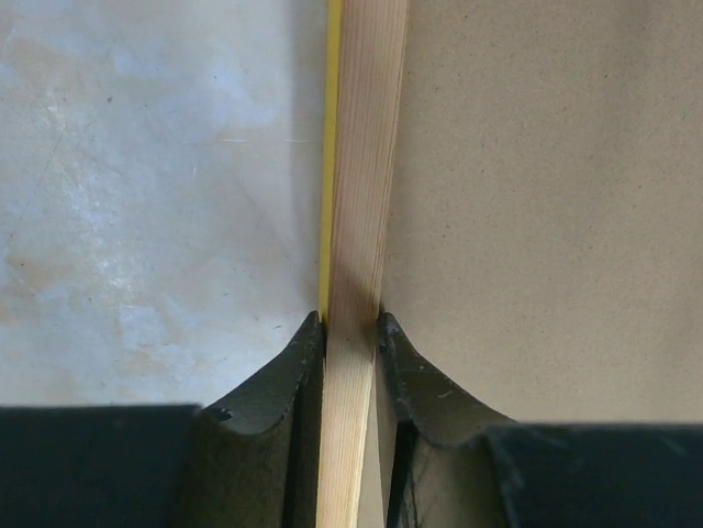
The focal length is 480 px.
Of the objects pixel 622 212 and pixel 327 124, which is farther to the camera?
pixel 622 212

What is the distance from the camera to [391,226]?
146 millimetres

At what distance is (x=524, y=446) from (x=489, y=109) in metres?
0.118

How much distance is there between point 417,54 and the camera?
0.123m

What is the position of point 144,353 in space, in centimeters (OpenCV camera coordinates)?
(-6.7, 2.9, 15.4)

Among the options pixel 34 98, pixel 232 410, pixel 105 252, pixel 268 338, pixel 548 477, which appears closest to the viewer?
pixel 548 477

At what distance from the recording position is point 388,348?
0.373 feet

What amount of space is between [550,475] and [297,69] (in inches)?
4.47

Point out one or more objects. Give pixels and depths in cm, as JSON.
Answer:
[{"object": "pale wood rail", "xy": [361, 198], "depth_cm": 13.8}]

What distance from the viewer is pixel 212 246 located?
140 millimetres

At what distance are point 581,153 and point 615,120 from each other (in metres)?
0.013

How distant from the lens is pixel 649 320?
0.176m

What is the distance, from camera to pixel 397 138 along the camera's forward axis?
0.438 feet

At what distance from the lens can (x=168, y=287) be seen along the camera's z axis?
0.144 metres

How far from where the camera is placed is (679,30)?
0.432ft

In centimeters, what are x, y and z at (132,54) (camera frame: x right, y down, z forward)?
(-5.3, -5.0, 11.3)

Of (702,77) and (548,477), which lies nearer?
(548,477)

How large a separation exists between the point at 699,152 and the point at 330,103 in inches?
4.65
